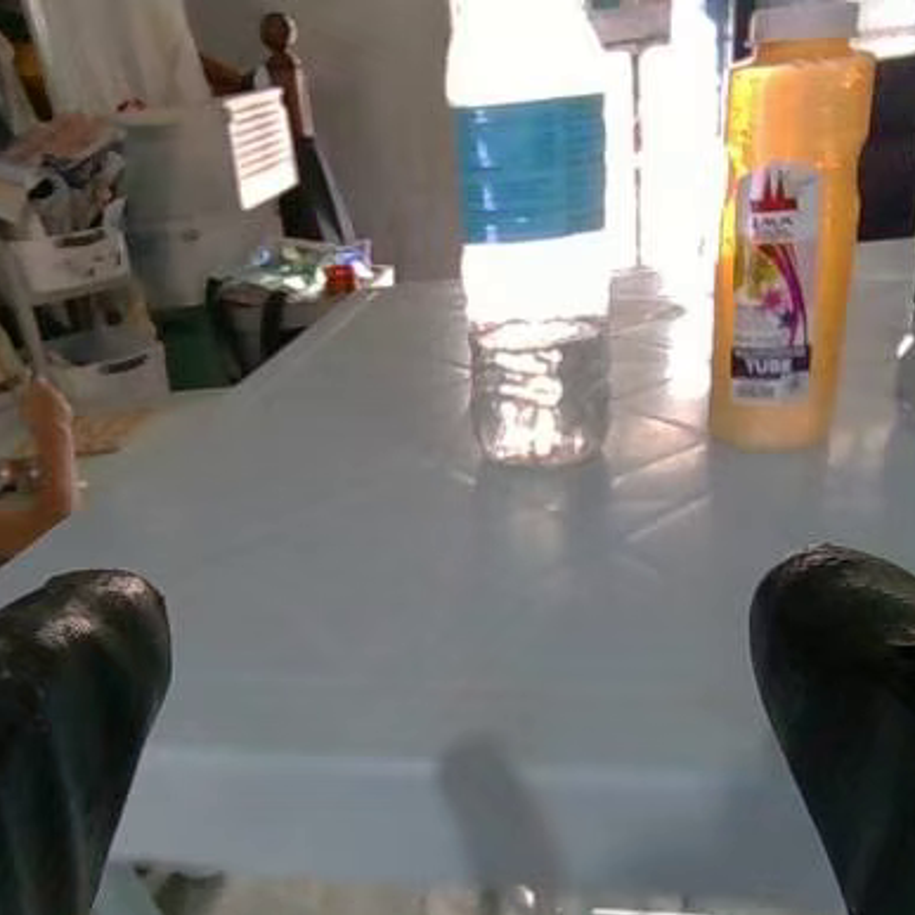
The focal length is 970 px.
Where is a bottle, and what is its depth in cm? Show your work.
Position in the image: (800, 95)
Endpoints: (722, 220), (855, 228)
Size in pixels = √((855 − 722)² + (228 − 220)²) = 133 px
Actual size ≈ 5.0 cm
Distance = focal length × actual size ÷ size in pixels = 970 × 5.0 ÷ 133 = 36.5 cm
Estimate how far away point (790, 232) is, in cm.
37.0
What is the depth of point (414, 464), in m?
0.43
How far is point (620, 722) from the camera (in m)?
0.25
